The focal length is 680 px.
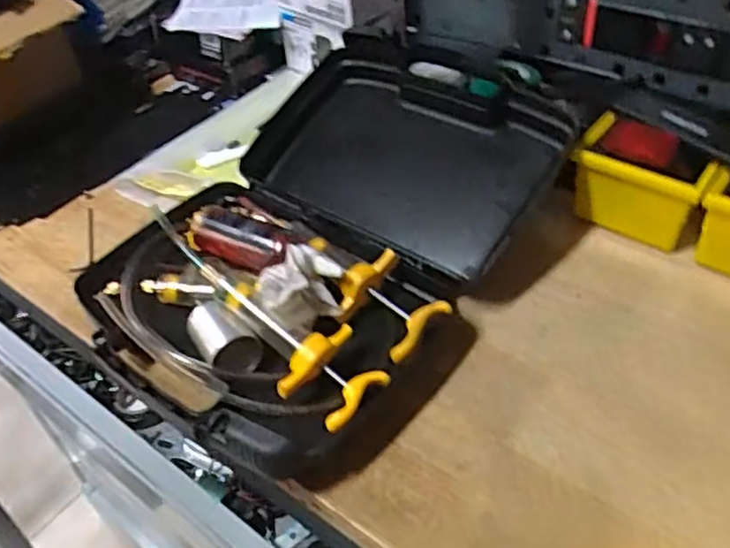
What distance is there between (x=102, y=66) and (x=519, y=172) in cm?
53.3

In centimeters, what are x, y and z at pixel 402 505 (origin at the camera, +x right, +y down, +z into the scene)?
(2.3, 14.6, 42.9)

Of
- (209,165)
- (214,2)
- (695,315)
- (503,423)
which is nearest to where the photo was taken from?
(503,423)

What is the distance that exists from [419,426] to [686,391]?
0.186 meters

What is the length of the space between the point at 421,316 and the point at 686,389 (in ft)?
0.623

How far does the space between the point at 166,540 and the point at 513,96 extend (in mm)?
877

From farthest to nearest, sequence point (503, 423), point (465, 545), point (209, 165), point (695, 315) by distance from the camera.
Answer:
point (209, 165) > point (695, 315) > point (503, 423) > point (465, 545)

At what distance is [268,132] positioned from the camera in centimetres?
69.4

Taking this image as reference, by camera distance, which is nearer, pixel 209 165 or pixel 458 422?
pixel 458 422

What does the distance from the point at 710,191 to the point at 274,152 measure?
1.299 ft

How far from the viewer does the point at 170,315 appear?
1.775 feet

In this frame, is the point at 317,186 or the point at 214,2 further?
the point at 214,2

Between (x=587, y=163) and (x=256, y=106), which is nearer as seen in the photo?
(x=587, y=163)

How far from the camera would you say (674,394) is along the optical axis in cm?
47.6

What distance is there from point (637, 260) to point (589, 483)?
0.211m

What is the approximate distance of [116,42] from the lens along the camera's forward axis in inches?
31.43

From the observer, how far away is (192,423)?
1.437 feet

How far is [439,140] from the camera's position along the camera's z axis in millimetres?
625

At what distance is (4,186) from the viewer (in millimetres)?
685

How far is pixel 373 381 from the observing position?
45.6 centimetres

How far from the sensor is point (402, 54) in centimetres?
64.6

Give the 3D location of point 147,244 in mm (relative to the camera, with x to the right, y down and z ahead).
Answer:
(-183, -25, 563)

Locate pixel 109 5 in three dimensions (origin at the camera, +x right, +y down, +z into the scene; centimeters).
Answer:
(-30.5, -31.9, 79.4)
